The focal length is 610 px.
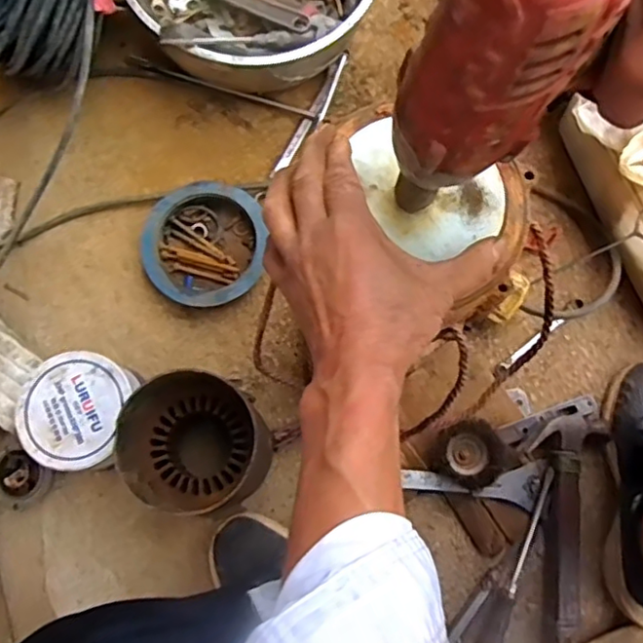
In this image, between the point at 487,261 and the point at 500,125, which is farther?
the point at 487,261

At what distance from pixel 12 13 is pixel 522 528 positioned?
0.78 metres

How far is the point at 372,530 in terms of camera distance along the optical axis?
279 mm

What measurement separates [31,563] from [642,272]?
753 mm

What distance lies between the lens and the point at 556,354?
725 mm

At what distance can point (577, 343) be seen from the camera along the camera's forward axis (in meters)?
0.73

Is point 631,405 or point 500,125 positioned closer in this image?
point 500,125

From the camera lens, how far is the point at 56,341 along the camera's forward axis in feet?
2.31

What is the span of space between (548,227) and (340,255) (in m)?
0.49

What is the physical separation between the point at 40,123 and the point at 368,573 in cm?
77.3

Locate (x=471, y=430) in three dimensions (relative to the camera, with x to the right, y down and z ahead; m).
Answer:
(0.160, 0.117, 0.657)

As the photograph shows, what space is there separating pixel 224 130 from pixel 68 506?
48.9cm

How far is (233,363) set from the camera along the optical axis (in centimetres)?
72.0

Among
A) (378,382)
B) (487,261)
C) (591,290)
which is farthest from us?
(591,290)

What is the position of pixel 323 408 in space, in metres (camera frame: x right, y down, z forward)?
(0.001, 0.047, 0.327)

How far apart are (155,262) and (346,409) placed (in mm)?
462

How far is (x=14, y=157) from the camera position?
792 mm

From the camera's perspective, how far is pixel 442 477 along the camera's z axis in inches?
26.33

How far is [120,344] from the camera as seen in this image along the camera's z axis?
2.350 ft

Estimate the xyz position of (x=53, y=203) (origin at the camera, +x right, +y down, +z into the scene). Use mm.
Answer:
(-329, -145, 747)

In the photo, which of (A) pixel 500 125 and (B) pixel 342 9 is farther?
(B) pixel 342 9

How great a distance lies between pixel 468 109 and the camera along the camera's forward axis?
23.7cm

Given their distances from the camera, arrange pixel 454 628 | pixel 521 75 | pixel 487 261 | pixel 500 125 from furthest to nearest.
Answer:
pixel 454 628 > pixel 487 261 > pixel 500 125 > pixel 521 75
